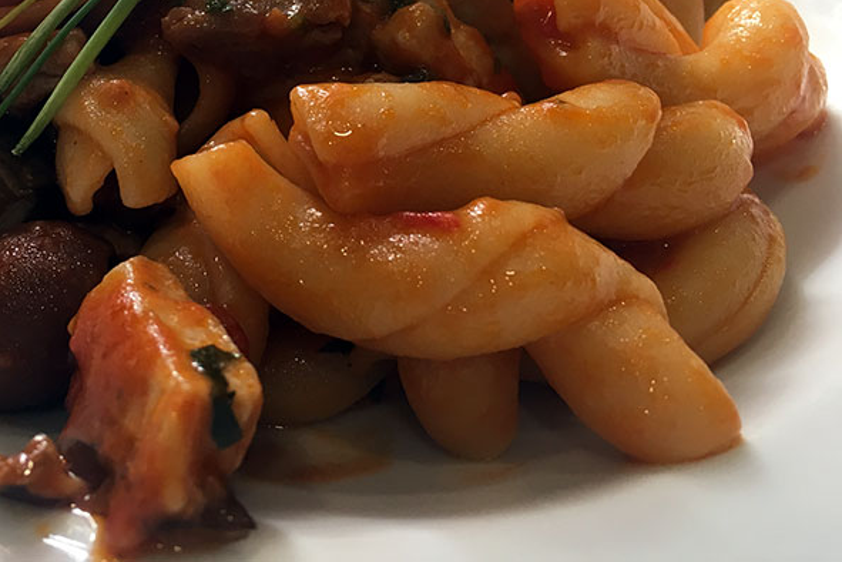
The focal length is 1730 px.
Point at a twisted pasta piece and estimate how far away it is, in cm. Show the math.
Position in the image: (469, 295)
Edge pixels: (174, 171), (734, 411)
Apparent size = √((734 - 174)² + (411 - 171)²) = 609 px
Physical size ≈ 5.9 cm
Depth = focal length · physical size / apparent size = 1730 · 5.9 / 609 = 16.8 cm
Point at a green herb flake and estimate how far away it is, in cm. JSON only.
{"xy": [218, 394], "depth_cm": 15.7}
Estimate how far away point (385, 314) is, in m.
0.169
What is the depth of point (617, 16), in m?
0.187
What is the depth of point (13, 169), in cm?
19.0
